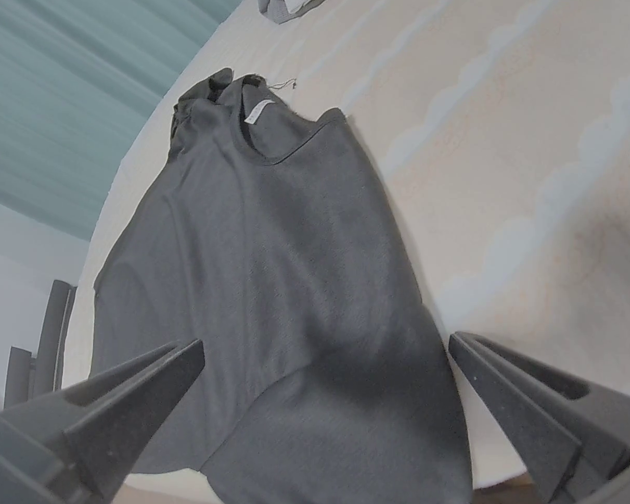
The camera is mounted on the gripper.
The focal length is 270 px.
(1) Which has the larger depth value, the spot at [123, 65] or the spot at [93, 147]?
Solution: spot at [93, 147]
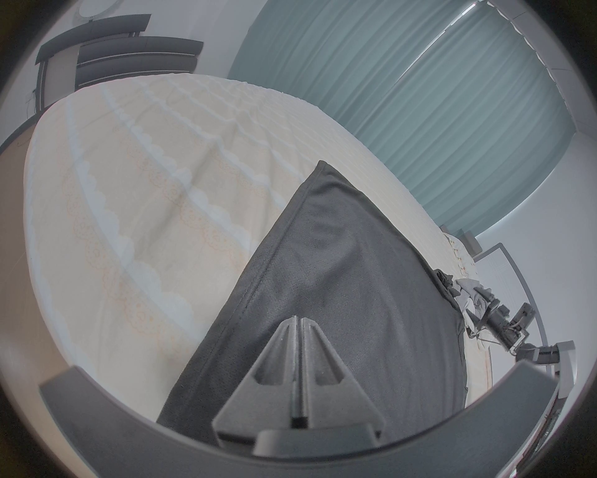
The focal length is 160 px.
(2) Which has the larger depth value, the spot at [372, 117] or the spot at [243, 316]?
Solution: spot at [372, 117]
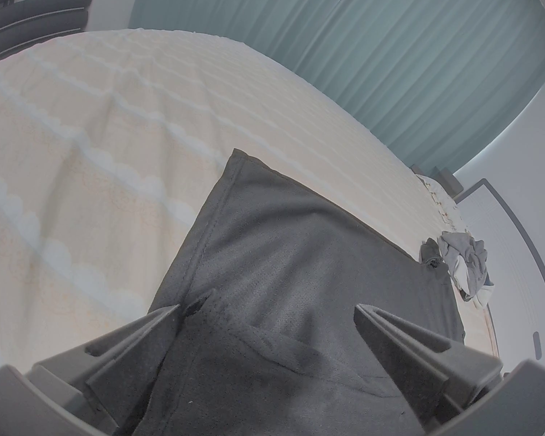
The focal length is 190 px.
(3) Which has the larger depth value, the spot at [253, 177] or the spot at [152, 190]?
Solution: spot at [253, 177]
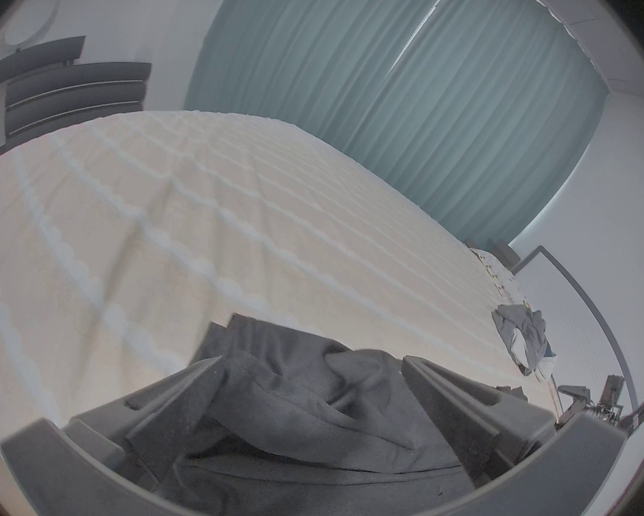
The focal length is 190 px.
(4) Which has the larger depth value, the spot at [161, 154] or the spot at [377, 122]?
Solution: spot at [377, 122]
